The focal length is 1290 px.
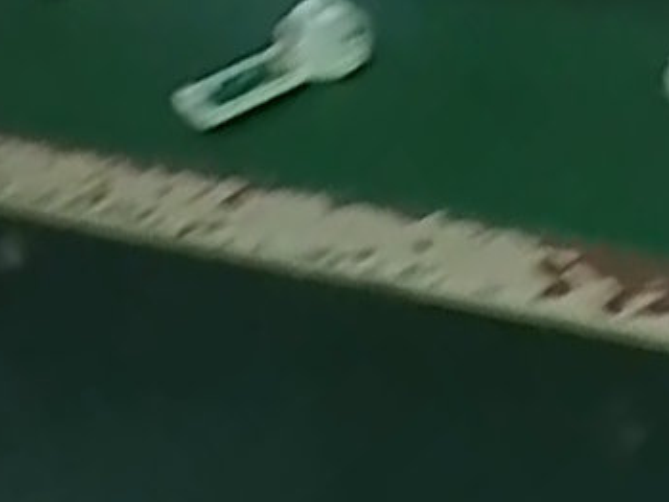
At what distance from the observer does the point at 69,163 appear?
21.61 inches

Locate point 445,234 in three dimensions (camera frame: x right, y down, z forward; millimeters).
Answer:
(43, -6, 494)

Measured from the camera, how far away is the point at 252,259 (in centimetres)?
50.0

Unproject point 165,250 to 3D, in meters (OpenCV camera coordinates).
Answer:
(-0.066, 0.000, 0.505)

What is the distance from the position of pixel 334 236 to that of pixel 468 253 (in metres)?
0.053

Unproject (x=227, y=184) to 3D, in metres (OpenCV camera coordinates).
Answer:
(-0.044, -0.027, 0.522)

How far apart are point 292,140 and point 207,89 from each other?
5.3 centimetres

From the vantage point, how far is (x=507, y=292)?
47.6 cm

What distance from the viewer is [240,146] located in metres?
0.578

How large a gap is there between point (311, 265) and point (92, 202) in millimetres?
99

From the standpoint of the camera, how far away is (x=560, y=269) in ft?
1.571

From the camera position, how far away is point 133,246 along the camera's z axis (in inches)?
19.92

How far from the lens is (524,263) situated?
48.1 centimetres

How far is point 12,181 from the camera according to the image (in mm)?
532

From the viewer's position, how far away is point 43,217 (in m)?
0.514
